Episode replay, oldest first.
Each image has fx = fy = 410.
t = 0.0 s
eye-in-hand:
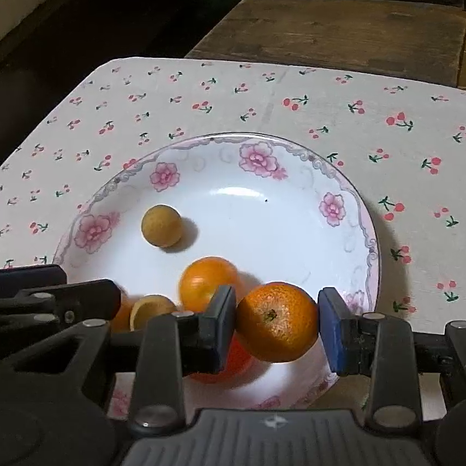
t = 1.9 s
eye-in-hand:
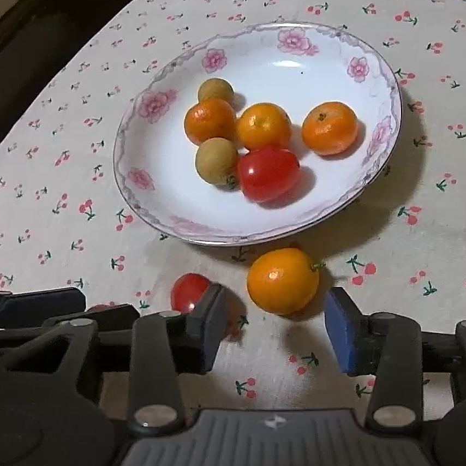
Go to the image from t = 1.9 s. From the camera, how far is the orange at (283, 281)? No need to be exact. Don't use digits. seven inches
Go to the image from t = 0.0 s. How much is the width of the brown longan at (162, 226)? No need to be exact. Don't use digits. one inch
